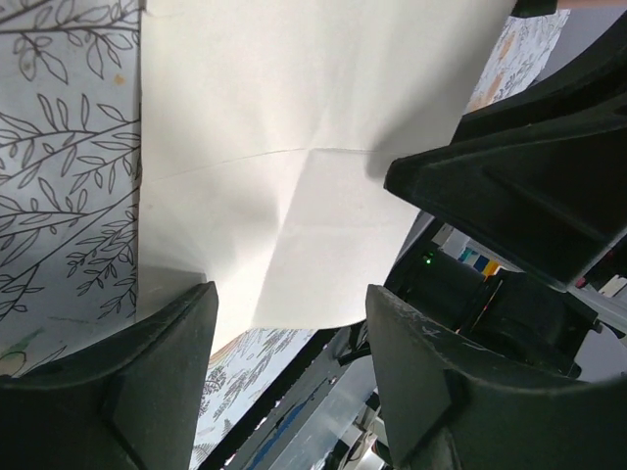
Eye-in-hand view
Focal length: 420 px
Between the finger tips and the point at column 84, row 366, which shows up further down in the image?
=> the point at column 84, row 366
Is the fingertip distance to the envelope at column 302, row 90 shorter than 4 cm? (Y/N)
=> N
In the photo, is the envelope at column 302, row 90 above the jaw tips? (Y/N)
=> Y
